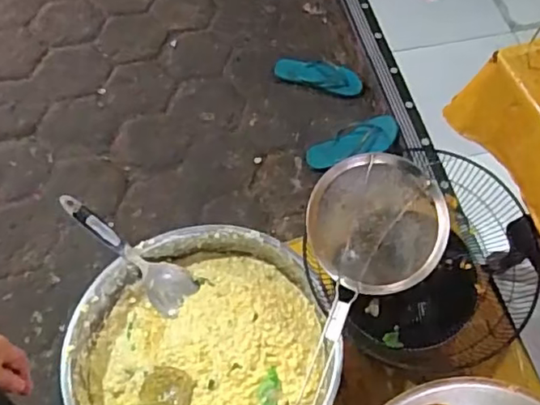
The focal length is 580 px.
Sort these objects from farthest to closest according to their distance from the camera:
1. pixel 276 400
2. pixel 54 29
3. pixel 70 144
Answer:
pixel 54 29
pixel 70 144
pixel 276 400

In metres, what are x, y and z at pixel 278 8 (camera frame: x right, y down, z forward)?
(0.027, -0.616, 1.829)

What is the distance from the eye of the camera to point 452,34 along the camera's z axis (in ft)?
5.30

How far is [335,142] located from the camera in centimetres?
150.2

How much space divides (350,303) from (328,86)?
3.143 feet

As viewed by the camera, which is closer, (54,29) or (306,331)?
(306,331)

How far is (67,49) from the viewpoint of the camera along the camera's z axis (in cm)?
172.7

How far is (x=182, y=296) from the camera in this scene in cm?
93.1

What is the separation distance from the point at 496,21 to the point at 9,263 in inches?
55.64

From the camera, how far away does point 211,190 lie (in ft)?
4.91

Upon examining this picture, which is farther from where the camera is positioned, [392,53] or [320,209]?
[392,53]

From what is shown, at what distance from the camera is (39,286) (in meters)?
1.37

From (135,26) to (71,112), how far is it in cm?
35.4

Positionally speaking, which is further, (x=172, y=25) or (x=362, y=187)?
(x=172, y=25)

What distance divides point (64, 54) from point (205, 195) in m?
0.64

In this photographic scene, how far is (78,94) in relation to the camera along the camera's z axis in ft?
5.40

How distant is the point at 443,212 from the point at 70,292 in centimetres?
88.9

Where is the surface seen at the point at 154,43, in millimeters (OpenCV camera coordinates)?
(-339, -471, 1742)

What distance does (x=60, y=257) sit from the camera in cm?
139.5

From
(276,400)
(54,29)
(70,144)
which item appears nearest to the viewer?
(276,400)

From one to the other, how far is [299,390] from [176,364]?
188mm

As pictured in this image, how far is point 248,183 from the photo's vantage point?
153.2 cm

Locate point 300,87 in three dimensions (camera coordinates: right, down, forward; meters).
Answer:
(0.090, -0.334, 1.661)
